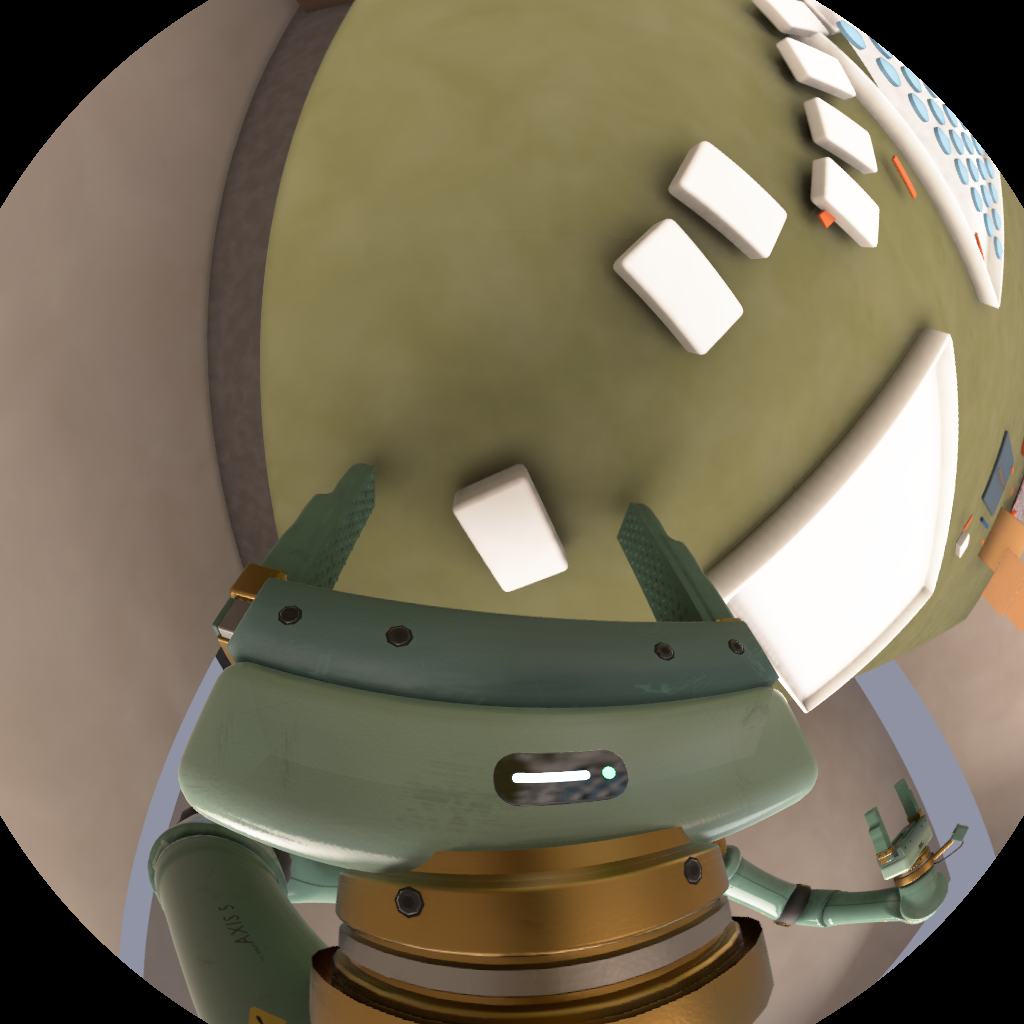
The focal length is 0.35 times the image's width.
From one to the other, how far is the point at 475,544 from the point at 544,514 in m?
0.033

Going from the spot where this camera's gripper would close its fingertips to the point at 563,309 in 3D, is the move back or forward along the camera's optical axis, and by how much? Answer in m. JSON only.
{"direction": "back", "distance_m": 0.027}

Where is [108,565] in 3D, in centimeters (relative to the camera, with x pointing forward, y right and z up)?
(43.4, -92.2, -12.2)

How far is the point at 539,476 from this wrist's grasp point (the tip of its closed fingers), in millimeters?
23

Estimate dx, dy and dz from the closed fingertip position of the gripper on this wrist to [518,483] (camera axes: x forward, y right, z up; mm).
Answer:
(-8, 6, 8)

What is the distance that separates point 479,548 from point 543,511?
0.033 m

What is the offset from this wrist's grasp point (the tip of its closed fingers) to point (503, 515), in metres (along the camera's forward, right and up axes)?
(-0.001, 0.000, -0.005)

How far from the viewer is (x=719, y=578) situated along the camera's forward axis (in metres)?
0.188

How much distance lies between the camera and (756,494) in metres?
0.175

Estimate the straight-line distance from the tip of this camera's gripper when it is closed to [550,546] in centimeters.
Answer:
3.0

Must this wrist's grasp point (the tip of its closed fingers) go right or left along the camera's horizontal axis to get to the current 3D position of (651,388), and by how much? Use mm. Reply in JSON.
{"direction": "right", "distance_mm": 65}

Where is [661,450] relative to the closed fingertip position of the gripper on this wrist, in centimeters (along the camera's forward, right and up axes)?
(0.6, 7.5, 2.6)

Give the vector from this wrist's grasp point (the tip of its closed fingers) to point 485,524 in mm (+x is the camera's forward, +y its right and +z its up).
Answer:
(0, -8, -9)

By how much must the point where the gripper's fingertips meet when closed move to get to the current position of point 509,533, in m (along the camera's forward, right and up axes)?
(0.004, 0.002, -0.013)

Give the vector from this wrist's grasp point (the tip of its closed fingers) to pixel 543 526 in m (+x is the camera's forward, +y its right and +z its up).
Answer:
(0.003, 0.017, -0.010)

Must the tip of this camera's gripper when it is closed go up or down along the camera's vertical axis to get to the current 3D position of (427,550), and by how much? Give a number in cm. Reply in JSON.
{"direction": "down", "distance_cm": 2.4}

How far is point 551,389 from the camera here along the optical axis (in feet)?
0.468

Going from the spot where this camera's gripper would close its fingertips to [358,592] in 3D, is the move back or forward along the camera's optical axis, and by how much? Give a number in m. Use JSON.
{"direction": "forward", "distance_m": 0.041}

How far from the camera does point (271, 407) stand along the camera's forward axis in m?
0.136

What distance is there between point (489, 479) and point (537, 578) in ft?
0.175
